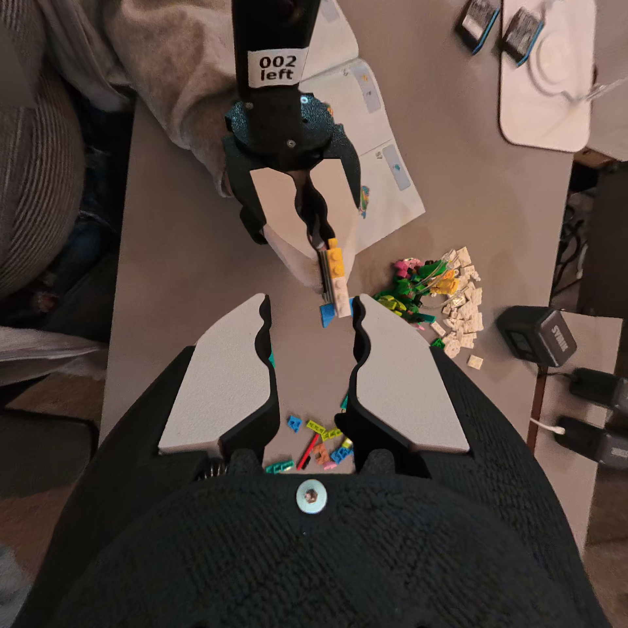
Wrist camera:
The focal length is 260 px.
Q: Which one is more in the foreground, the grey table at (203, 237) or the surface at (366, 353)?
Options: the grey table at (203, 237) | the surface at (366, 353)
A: the surface at (366, 353)
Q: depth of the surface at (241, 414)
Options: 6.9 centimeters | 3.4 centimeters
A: 6.9 centimeters
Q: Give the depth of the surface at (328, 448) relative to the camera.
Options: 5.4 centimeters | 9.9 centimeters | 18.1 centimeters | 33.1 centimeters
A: 33.1 centimeters
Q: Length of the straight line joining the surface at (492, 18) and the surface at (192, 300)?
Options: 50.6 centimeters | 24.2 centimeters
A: 50.6 centimeters
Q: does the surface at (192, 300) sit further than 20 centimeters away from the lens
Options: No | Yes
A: Yes
